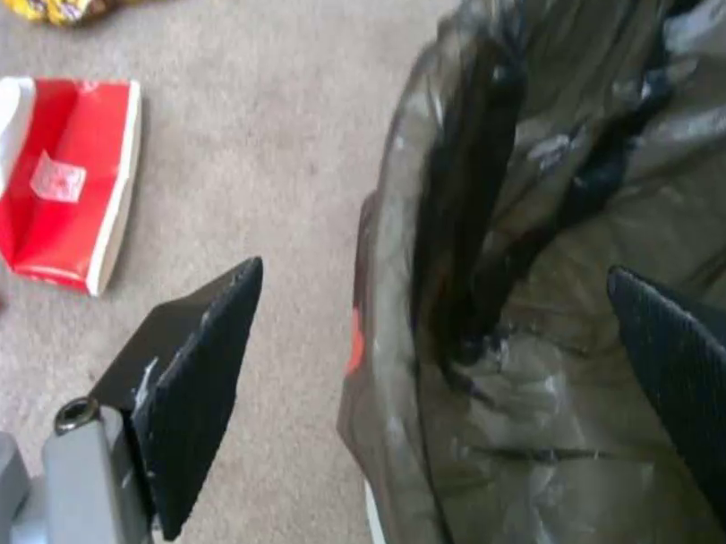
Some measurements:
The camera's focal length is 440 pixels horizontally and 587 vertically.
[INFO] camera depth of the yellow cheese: no yellow cheese in this image
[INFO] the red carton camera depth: 35.5 centimeters
